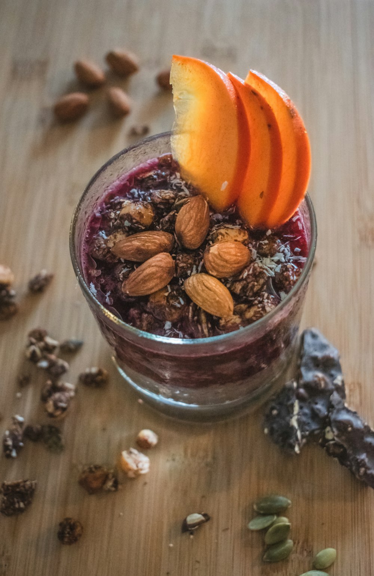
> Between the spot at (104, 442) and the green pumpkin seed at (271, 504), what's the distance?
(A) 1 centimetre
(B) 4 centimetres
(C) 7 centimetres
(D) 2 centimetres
C
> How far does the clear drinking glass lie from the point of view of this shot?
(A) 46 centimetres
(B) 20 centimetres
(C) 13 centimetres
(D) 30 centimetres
D
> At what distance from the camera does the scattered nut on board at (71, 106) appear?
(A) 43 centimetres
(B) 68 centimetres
A
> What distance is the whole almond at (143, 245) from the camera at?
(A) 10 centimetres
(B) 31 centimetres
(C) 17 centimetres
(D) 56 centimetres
B
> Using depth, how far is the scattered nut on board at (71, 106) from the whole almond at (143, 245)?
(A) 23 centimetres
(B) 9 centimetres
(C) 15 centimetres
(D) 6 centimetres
C
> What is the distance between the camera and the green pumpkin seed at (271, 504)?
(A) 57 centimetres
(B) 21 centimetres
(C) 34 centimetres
C
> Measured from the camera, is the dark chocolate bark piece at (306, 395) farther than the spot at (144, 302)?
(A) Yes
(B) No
A
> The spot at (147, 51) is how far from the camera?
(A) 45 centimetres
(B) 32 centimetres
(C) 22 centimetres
A
